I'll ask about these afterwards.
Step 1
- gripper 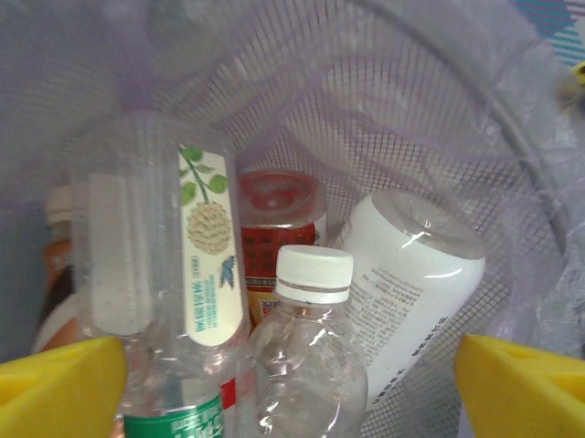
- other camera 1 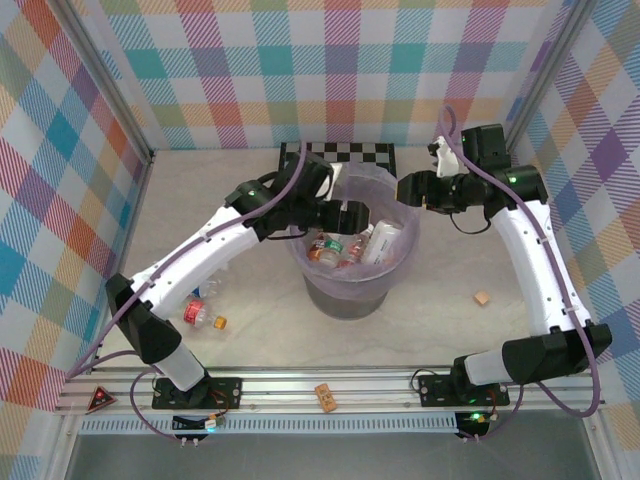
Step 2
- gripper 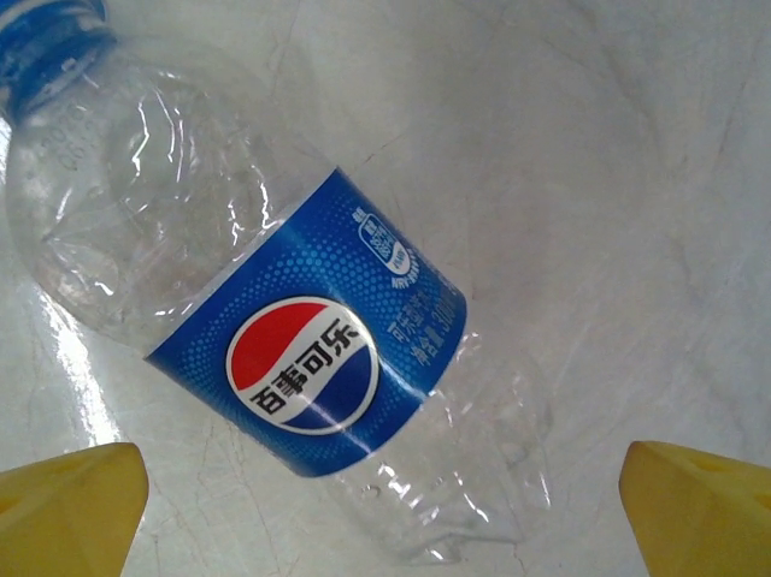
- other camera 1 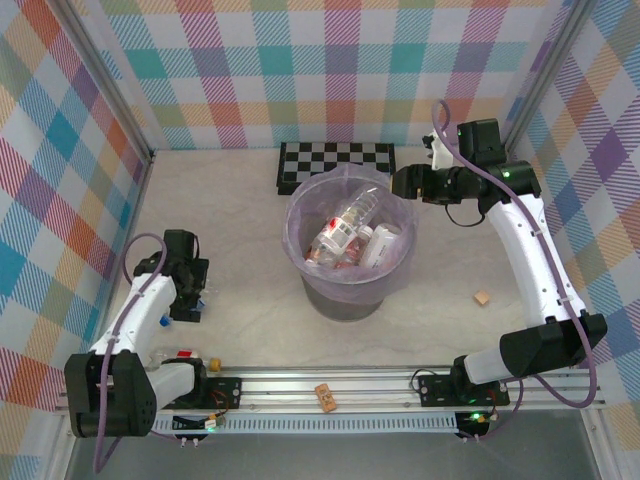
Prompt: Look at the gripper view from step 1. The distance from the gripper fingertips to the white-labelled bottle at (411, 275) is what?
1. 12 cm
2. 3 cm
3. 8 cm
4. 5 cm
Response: 3

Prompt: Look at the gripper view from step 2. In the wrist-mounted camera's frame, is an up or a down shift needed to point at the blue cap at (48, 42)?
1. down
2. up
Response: 2

